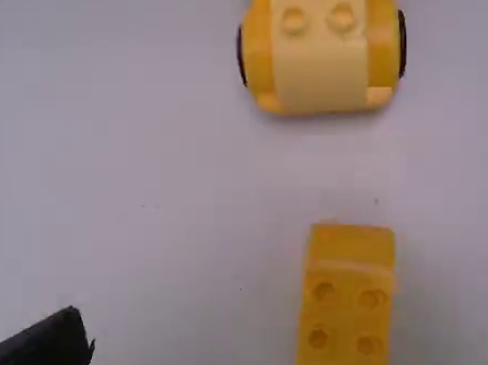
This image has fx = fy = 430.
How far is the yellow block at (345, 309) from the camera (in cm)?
14.8
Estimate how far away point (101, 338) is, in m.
0.178
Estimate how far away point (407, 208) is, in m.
0.170
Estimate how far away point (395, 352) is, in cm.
16.5
